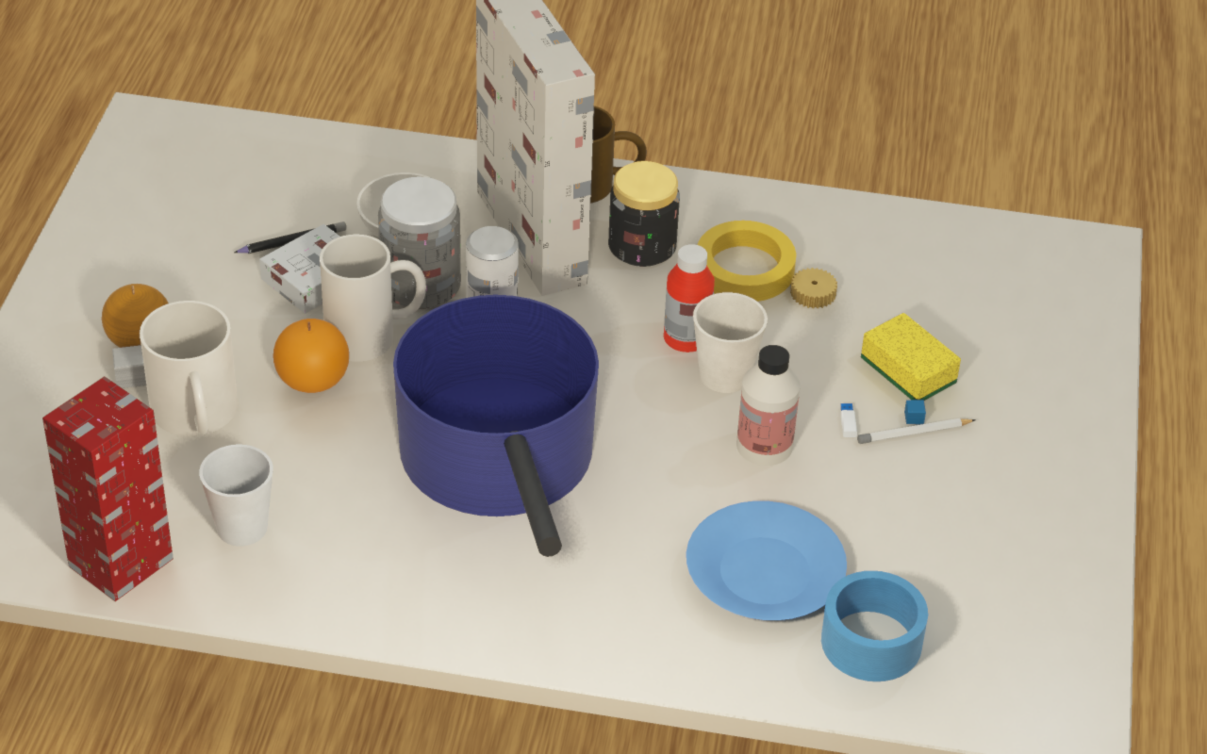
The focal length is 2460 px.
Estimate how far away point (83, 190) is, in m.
2.739
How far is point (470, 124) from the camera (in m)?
3.978
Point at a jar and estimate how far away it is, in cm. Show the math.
Pixel: (644, 214)
Endpoints: (641, 266), (646, 161)
Span in the image = √((646 − 641)² + (266 − 161)²) = 105 px
Real span ≈ 11.3 cm
Distance = focal length × real span / span in the image = 2460 × 11.3 / 105 = 264.7 cm
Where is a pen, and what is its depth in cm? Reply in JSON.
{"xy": [284, 239], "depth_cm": 267.5}
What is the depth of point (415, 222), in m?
2.531
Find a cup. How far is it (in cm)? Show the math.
Pixel: (238, 492)
Endpoints: (228, 446), (258, 540)
Span in the image = √((258 − 228)² + (540 − 446)²) = 99 px
Real span ≈ 9.5 cm
Distance = focal length × real span / span in the image = 2460 × 9.5 / 99 = 236.1 cm
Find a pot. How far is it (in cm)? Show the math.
Pixel: (497, 391)
Endpoints: (457, 510), (529, 299)
Span in the image = √((529 − 457)² + (510 − 299)²) = 223 px
Real span ≈ 22.9 cm
Distance = focal length × real span / span in the image = 2460 × 22.9 / 223 = 252.6 cm
